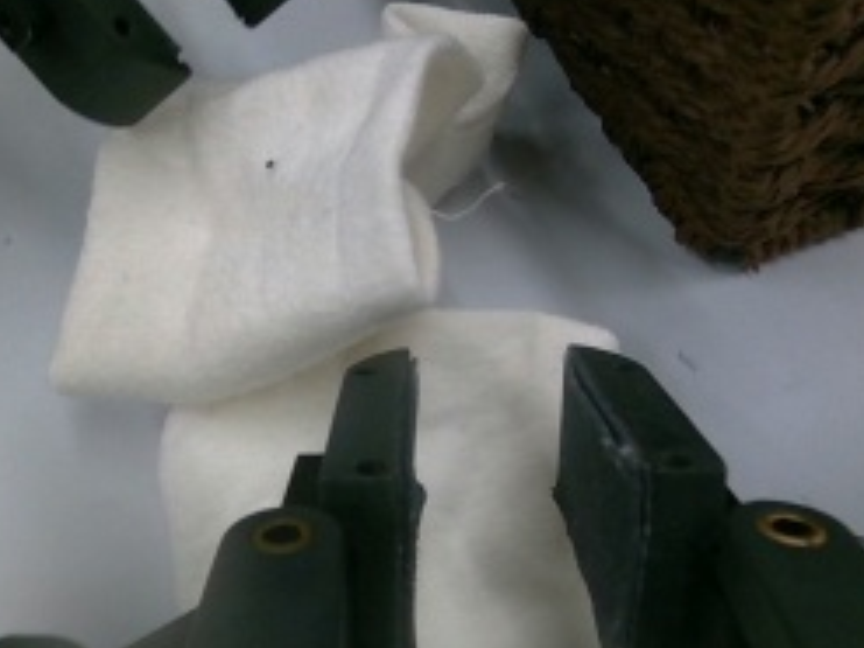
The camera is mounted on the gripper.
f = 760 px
What does the cloth at column 260, row 243 measure lengthwise?
Answer: Estimated 8.4 centimetres.
So how far away from us is the cloth at column 260, row 243 in this picture?
Answer: Roughly 12.0 centimetres from the viewpoint.
